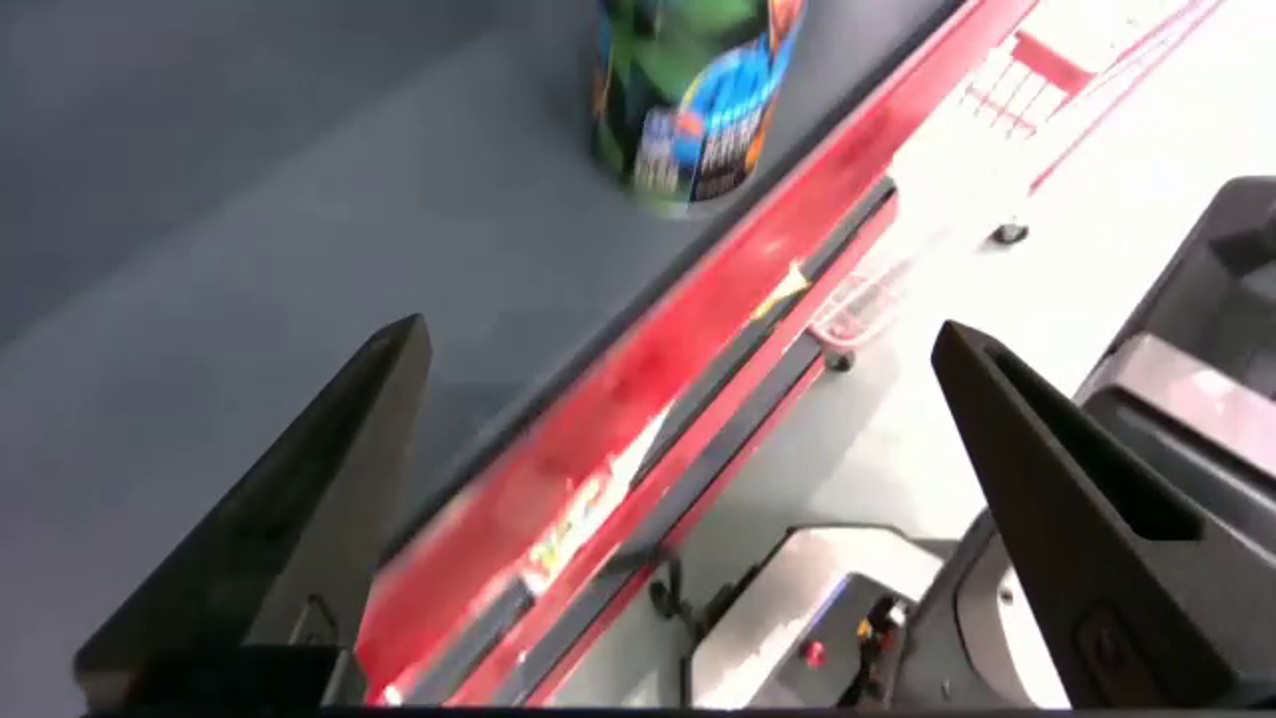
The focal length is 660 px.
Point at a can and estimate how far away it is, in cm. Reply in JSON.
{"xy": [692, 52], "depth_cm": 19.4}
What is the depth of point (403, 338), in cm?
11.3
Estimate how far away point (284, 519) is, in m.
0.080
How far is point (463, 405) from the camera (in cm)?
21.2
